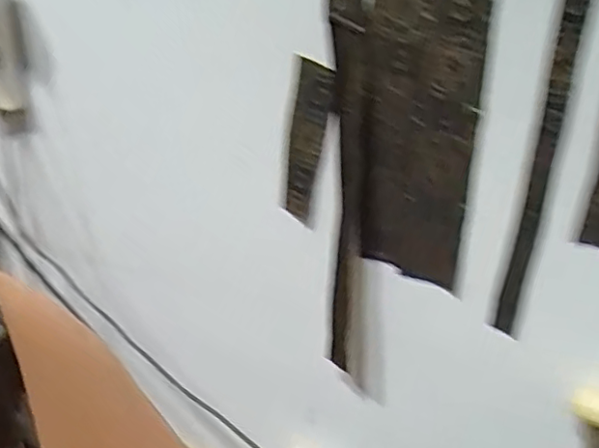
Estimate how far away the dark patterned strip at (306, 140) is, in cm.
64.1
